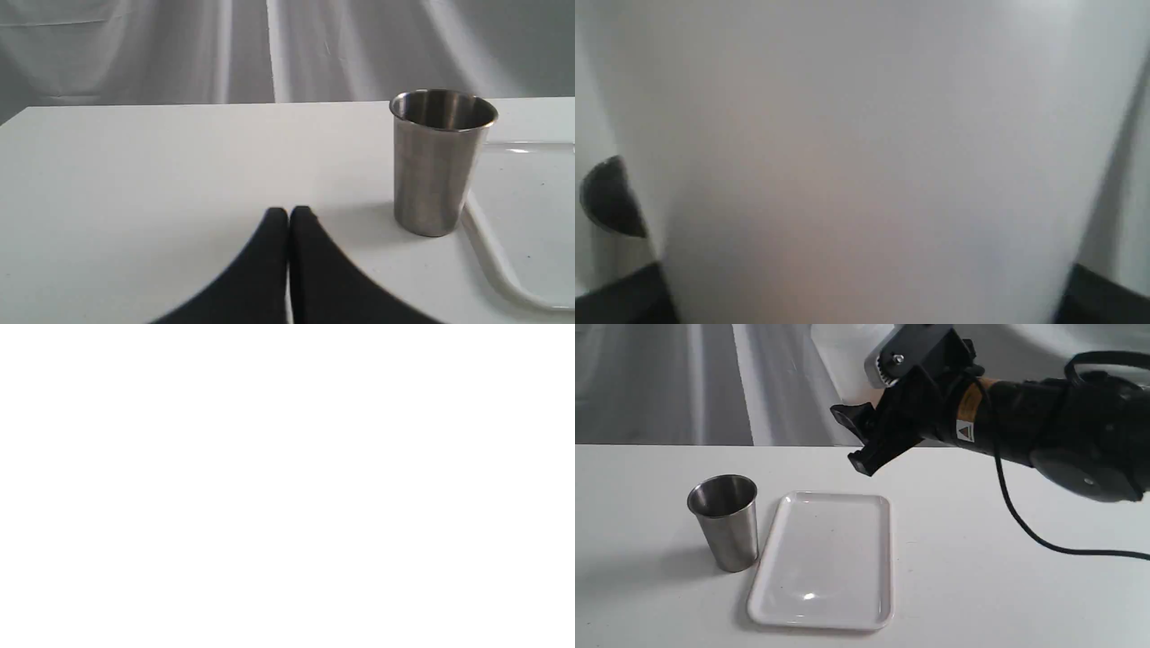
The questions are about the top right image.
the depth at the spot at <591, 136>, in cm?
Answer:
Estimated at 47.3 centimetres.
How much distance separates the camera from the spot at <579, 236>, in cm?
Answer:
Estimated at 37.8 centimetres.
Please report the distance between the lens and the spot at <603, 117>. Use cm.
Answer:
Roughly 50.3 centimetres from the viewpoint.
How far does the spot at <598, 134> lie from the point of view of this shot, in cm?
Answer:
Its depth is about 48.0 centimetres.
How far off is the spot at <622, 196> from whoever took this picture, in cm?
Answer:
About 31.3 centimetres from the camera.
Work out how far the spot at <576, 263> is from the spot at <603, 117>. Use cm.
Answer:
Around 21.3 centimetres, point to point.
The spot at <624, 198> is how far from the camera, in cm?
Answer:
The spot at <624, 198> sits about 31.4 centimetres away.
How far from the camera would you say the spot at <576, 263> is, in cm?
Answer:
About 35.9 centimetres from the camera.
